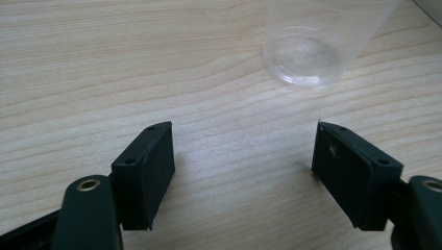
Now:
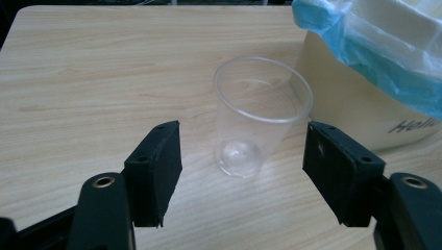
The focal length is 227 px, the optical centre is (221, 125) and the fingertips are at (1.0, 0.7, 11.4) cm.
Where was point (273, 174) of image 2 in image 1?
[363, 86]
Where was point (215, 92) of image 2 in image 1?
out of view
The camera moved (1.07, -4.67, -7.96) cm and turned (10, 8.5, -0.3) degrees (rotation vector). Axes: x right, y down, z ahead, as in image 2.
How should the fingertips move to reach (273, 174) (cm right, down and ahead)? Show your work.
Same point in image 1: (363, 86)
Lens distortion: small
Without the rotation = (363, 86) rotated by (-10, -8.5, 0.3) degrees = (318, 128)
Shift in y = 128 - 174 = -46 px
Pixels from centre = 128 - 125 = 3 px
Depth = (focal length × move down - pixels from centre × move ahead) / shift = (227 × (-4.67) - 3 × (-7.96)) / (-46) = (-1060.09 - (-23.88)) / (-46) = -1036.21 / (-46) = 22.5 cm
Right of the camera = (x - centre x) × depth / focal length = (273 - 221) × 22.5 / 227 = 5.2 cm
Down from the camera = (y - centre y) × depth / focal length = (174 - 125) × 22.5 / 227 = 4.9 cm
Offset = (right, down, depth) - fingertips = (5.2, 4.9, 22.5) - (1.0, 0.7, 11.4) = (4.2, 4.2, 11.1) cm
Between the fingers? no
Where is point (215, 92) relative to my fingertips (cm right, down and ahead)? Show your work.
Same point in image 1: out of view, so can't triangulate
Depth ≈ 15.7 cm
Right of the camera = (x - centre x) × depth / focal length = (215 - 221) × 15.7 / 227 = -0.4 cm
Down from the camera = (y - centre y) × depth / focal length = (92 - 125) × 15.7 / 227 = -2.3 cm
Offset = (right, down, depth) - fingertips = (-0.4, -2.3, 15.7) - (1.0, 0.7, 11.4) = (-1.4, -3.0, 4.3) cm
Between the fingers? no
